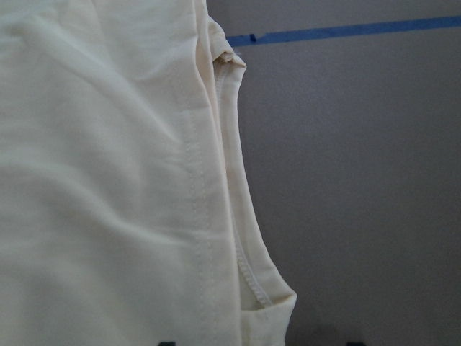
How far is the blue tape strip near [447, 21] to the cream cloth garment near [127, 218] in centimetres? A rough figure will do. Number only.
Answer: 26
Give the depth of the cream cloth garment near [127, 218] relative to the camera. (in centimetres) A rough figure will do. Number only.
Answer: 18
